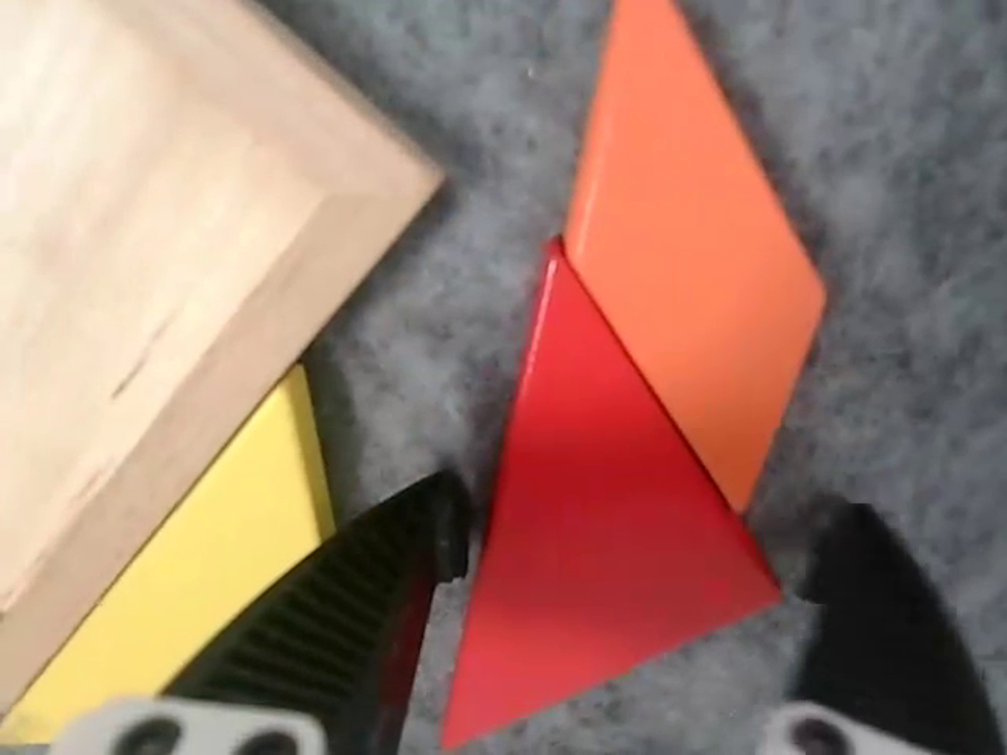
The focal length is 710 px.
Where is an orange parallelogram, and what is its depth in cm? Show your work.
Pixel: (693, 268)
Opposite edges: (594, 300), (779, 203)
Size in the image = √((779 − 594)² + (300 − 203)²) = 209 px
Real size ≈ 2.5 cm
Depth = focal length × real size ÷ size in the image = 710 × 2.5 ÷ 209 = 8.5 cm
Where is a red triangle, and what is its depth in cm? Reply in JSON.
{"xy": [606, 537], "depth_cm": 10.8}
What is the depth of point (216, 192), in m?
0.090
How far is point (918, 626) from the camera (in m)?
0.088
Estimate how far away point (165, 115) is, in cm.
8.7
